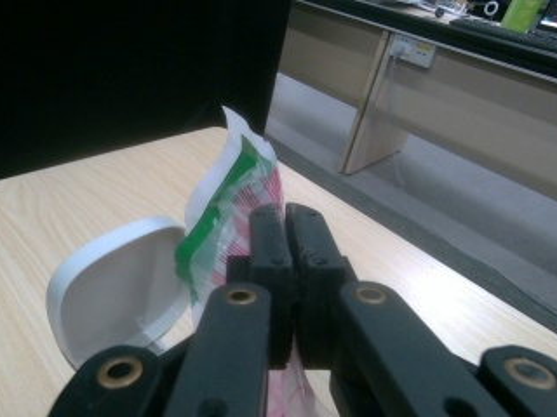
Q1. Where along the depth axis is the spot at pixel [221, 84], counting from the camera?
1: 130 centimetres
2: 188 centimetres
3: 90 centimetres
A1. 1

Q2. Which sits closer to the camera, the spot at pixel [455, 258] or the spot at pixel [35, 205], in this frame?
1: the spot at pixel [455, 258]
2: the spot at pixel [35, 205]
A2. 2

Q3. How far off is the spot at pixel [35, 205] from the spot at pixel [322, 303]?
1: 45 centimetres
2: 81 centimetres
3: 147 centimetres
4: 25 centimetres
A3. 1

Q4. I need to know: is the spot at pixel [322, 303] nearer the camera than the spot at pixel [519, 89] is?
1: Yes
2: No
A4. 1

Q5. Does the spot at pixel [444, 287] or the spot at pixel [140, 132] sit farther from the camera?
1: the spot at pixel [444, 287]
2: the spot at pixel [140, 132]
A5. 2

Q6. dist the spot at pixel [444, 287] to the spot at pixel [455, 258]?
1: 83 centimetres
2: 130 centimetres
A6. 2

